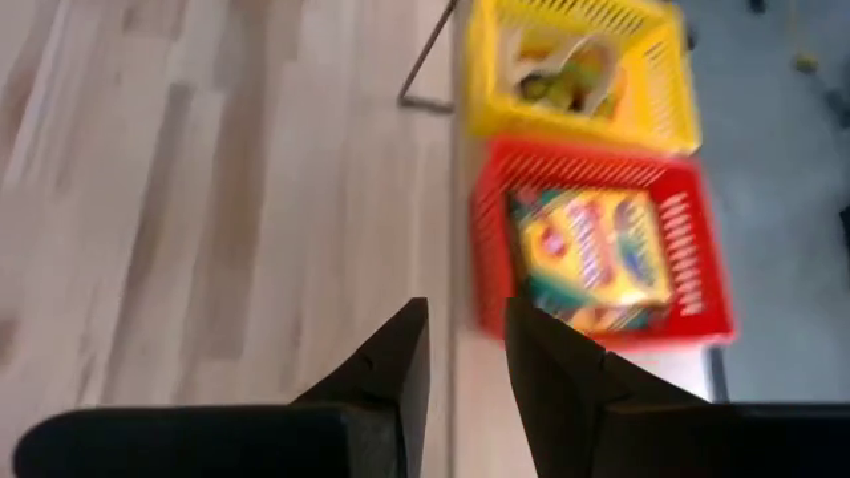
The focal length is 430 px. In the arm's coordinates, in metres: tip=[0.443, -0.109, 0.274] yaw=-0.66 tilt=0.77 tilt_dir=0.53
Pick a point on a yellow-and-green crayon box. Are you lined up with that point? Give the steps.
Yellow-and-green crayon box: pixel (594, 252)
Going straight down, the gripper lands at: (335, 371)
Gap right in the image ≈ 0.116 m
Gap up in the image ≈ 0.057 m
Image right, in the arm's axes = (cos(yaw), sin(yaw)) = (cos(-0.66), sin(-0.66)) = (0.790, -0.613)
Image up, in the arm's axes = (-sin(yaw), cos(yaw)) = (0.613, 0.790)
Move = gap right · image right + gap up · image up = 0.116 · (0.790, -0.613) + 0.057 · (0.613, 0.790) = (0.127, -0.026) m
New position = tip + move = (0.443, -0.109) + (0.127, -0.026) = (0.570, -0.135) m
Length of the move = √(0.127² + (-0.026)²) = 0.130 m
Lined up (within 0.02 m)? 0.130 ≥ 0.02, so no
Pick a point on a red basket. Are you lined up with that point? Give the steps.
Red basket: pixel (691, 239)
Going straight down, the gripper lands at: (335, 371)
Gap right in the image ≈ 0.188 m
Gap up in the image ≈ 0.073 m
Image right, in the arm's axes = (cos(yaw), sin(yaw)) = (cos(-0.66), sin(-0.66)) = (0.790, -0.613)
Image up, in the arm's axes = (-sin(yaw), cos(yaw)) = (0.613, 0.790)
Move = gap right · image right + gap up · image up = 0.188 · (0.790, -0.613) + 0.073 · (0.613, 0.790) = (0.193, -0.058) m
New position = tip + move = (0.443, -0.109) + (0.193, -0.058) = (0.636, -0.167) m
Length of the move = √(0.193² + (-0.058)²) = 0.202 m
Lined up (within 0.02 m)? 0.202 ≥ 0.02, so no
